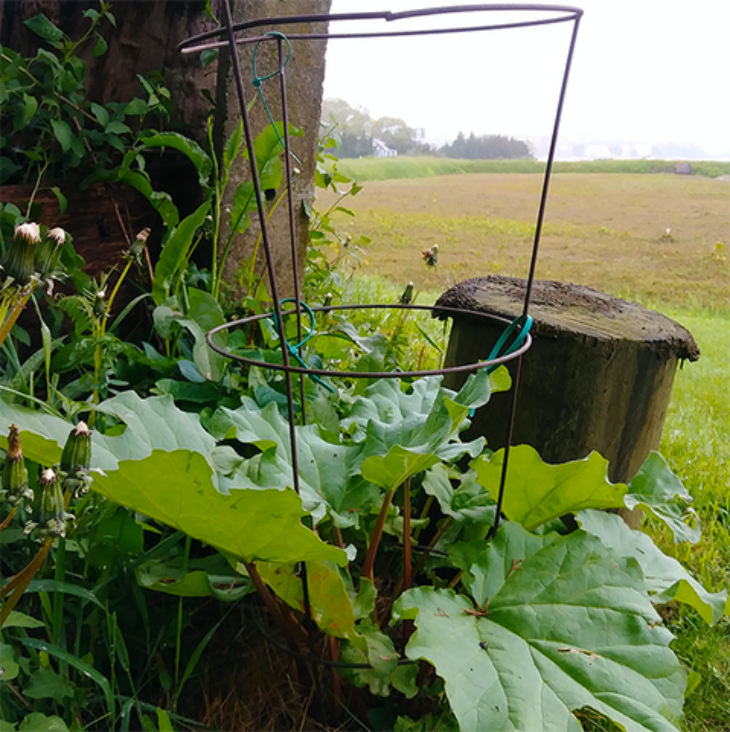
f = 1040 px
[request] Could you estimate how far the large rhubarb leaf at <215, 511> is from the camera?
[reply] around 0.90m
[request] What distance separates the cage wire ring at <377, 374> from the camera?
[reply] around 0.89m
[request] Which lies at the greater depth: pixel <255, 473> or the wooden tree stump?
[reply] the wooden tree stump
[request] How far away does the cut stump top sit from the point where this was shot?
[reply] around 1.41m
